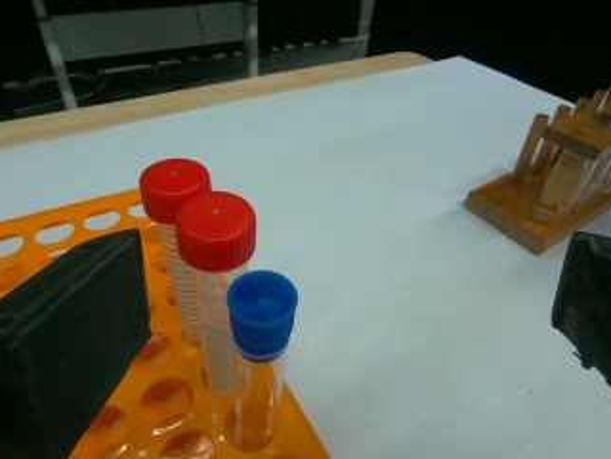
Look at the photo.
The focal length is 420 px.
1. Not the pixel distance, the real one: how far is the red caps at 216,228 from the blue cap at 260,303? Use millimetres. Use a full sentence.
Measured in 3D, the distance from the red caps at 216,228 to the blue cap at 260,303 is 22 millimetres.
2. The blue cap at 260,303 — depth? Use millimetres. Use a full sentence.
The image puts the blue cap at 260,303 at a depth of 97 millimetres.
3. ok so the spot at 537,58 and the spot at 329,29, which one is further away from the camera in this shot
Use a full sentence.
Comparing how far the spot at 537,58 and the spot at 329,29 are from the camera, the farther is the spot at 329,29.
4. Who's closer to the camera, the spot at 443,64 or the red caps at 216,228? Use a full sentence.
Comparing the spot at 443,64 with the red caps at 216,228, the nearer to the camera is the red caps at 216,228.
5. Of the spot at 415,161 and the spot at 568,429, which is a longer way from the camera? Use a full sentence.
Of the spot at 415,161 and the spot at 568,429, the camera is farther from the spot at 415,161.
